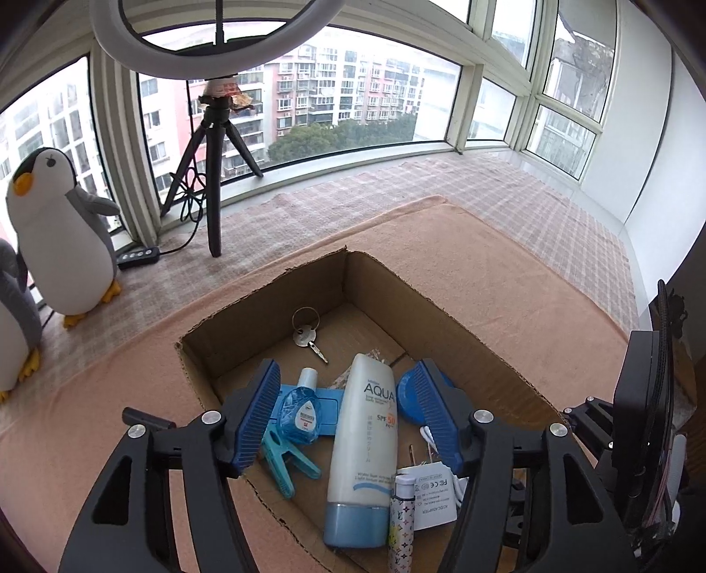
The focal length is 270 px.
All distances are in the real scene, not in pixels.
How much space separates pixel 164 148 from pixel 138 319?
250 millimetres

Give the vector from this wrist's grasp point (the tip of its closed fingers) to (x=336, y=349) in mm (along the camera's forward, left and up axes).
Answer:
(98, 10, -13)

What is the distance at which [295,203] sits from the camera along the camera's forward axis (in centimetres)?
40.6

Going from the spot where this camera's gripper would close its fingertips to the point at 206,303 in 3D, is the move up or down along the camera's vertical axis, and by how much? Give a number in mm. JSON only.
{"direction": "up", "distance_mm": 25}

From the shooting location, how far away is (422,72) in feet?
1.66

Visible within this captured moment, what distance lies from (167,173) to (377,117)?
0.46 meters

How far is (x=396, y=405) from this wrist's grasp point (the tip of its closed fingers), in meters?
0.09

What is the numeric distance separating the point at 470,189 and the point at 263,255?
1.559 ft

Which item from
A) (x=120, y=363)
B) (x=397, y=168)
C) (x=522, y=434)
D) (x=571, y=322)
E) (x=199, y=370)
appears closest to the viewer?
(x=522, y=434)

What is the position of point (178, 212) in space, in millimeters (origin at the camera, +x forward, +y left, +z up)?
(342, 257, 123)

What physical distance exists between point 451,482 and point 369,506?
0.188 ft

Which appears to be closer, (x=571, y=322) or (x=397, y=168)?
(x=571, y=322)

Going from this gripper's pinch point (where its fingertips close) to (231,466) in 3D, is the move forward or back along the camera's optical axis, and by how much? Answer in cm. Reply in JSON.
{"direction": "back", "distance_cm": 7.2}

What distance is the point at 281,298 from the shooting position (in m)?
0.21

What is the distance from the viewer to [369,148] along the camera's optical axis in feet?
1.90

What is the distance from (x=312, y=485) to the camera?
152 mm

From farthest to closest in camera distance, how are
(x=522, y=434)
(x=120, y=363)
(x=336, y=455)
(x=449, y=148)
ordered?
(x=449, y=148), (x=120, y=363), (x=336, y=455), (x=522, y=434)

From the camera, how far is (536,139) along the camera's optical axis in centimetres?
104.4

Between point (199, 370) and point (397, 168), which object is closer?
point (199, 370)

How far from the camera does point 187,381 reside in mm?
196

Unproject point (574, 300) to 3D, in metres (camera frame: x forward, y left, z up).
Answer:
(0.317, -0.357, -0.011)

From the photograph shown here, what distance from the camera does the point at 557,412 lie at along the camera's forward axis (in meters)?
0.14

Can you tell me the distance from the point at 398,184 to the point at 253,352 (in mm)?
427

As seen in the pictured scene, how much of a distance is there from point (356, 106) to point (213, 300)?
486 mm

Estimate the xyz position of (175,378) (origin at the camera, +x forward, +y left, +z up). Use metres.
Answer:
(0.195, 0.150, -0.074)

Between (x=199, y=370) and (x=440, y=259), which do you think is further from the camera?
(x=440, y=259)

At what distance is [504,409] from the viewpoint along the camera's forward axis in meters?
0.17
